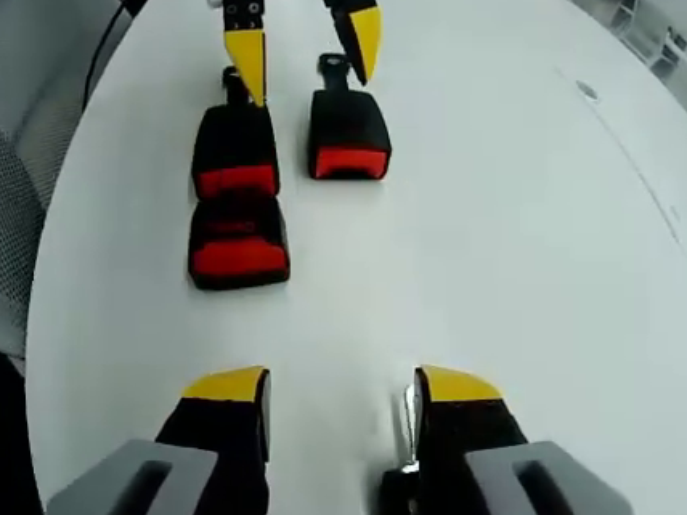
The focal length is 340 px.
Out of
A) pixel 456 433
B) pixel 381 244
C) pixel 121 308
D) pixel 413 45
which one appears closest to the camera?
pixel 456 433

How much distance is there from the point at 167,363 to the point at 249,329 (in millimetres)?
46

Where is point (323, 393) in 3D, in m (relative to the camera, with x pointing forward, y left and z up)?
(0.153, 0.009, -0.065)

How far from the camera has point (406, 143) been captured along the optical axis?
0.802 ft

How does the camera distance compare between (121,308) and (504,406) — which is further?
(121,308)

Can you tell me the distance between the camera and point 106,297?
0.155m

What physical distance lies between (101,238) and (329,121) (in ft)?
0.532

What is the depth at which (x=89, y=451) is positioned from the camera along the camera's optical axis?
0.373 feet

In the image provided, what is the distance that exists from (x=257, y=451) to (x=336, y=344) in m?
0.095

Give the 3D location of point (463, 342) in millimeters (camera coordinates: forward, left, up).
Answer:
(175, -66, -47)

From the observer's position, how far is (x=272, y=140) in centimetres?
18.5

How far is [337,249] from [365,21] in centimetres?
13.8

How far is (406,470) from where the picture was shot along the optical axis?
13.4cm

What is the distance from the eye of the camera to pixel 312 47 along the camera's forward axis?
0.984ft

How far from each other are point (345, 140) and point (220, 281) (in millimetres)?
108

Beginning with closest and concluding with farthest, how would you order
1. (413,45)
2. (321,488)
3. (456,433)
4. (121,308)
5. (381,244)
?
(456,433)
(321,488)
(121,308)
(381,244)
(413,45)

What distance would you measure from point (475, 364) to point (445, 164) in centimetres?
14.6

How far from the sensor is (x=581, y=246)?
8.85 inches

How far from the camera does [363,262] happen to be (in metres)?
0.190

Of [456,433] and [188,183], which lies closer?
[456,433]

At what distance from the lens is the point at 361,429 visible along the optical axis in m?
0.147

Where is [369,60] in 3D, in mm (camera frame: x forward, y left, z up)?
(181, -17, 119)

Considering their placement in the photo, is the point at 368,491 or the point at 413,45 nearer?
the point at 368,491
